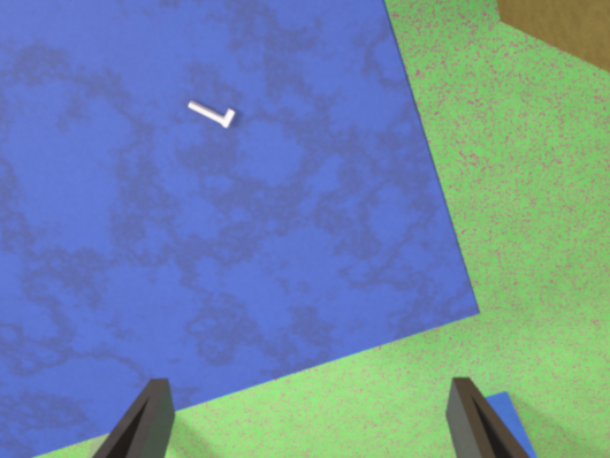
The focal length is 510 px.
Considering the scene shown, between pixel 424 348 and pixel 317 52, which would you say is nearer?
pixel 317 52

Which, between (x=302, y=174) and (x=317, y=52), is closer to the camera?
(x=317, y=52)

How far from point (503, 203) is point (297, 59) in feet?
4.249

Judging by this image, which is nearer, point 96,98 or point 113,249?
point 96,98

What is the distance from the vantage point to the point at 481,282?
167.1cm

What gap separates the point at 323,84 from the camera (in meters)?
0.383

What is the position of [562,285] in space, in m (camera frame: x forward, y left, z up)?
(1.688, -0.862, -0.191)

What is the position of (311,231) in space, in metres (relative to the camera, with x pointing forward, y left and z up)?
(0.449, -0.006, -0.002)

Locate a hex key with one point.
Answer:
(212, 114)

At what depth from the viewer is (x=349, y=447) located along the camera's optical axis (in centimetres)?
209.3

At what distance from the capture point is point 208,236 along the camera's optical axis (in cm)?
44.9

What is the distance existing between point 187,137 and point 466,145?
1.168m

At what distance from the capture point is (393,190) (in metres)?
0.430

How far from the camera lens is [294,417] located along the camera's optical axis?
1.988 meters

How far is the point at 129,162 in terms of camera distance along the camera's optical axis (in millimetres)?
412

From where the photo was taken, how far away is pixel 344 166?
0.418m

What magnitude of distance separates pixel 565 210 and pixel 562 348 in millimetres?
594

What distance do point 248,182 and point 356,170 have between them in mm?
90
